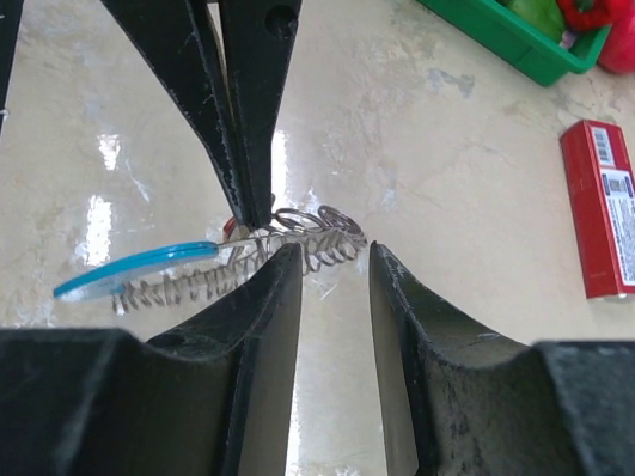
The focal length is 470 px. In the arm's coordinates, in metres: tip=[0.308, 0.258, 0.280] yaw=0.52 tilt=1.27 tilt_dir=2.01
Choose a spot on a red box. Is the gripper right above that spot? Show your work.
Red box: at (611, 236)
Spot straight below the gripper: (259, 336)
Offset right in the picture ~ 0.329 m
Offset up in the picture ~ 0.095 m
Picture right, in the arm's axes = (cos(yaw), sin(yaw)) = (cos(0.52), sin(0.52)) = (0.868, 0.497)
Picture up, in the arm's axes = (-sin(yaw), cos(yaw)) = (-0.497, 0.868)
Move = offset right * picture right + offset up * picture up = 0.329 * (0.868, 0.497) + 0.095 * (-0.497, 0.868) = (0.238, 0.246) m
New position = tip + move = (0.308, 0.258) + (0.238, 0.246) = (0.546, 0.504) m
Length of the move = sqrt(0.238**2 + 0.246**2) = 0.342 m
Lined up (within 0.02 m)? 0.342 >= 0.02, so no
